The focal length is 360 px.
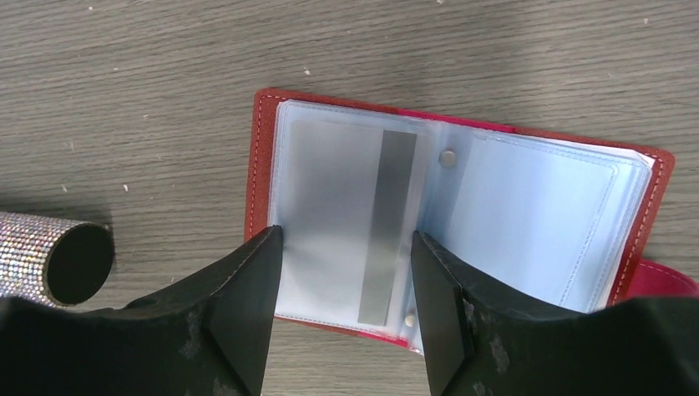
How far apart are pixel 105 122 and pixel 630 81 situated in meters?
0.217

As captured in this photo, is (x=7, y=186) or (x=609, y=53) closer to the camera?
(x=609, y=53)

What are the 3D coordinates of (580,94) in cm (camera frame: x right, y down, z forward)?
(8.5, -3.8, 13.1)

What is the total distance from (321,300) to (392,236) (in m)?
0.045

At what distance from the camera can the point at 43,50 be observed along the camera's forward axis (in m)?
0.163

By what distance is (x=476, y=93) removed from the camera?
0.137 metres

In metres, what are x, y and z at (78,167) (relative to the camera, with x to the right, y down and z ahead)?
(-0.131, -0.015, 0.174)

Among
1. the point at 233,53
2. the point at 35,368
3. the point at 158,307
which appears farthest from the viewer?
the point at 233,53

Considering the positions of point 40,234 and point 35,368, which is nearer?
point 35,368

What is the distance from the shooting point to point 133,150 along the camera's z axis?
167 mm

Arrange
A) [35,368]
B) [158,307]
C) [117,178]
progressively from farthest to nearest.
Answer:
[117,178] > [158,307] > [35,368]

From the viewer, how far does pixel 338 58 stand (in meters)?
0.142

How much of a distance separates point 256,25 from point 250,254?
0.304 feet

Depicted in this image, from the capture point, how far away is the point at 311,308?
164mm

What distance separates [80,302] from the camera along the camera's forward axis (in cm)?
16.4

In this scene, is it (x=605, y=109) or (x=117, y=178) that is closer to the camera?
(x=605, y=109)

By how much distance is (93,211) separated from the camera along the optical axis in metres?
0.179

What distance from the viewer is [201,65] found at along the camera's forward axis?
0.152 m

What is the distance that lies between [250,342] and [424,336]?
0.187 feet

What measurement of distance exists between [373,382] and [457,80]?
14.3 cm

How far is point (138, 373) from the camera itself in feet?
0.179

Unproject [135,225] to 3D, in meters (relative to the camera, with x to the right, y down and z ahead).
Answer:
(-0.105, 0.014, 0.176)

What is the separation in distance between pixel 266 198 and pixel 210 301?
0.278 ft
